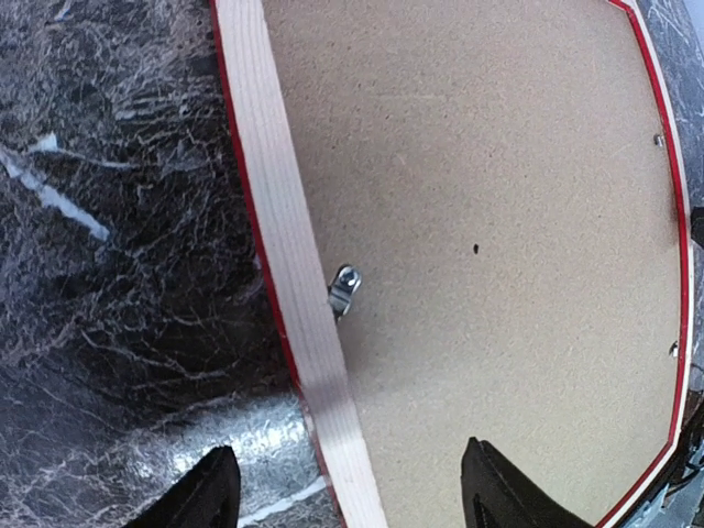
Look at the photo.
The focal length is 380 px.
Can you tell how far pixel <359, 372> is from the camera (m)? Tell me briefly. Its depth is about 0.13 meters.
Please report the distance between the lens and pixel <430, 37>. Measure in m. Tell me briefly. Around 0.14 meters.
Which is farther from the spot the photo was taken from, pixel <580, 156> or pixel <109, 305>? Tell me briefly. Pixel <580, 156>.
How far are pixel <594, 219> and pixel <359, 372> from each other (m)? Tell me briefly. 0.15 meters or so.
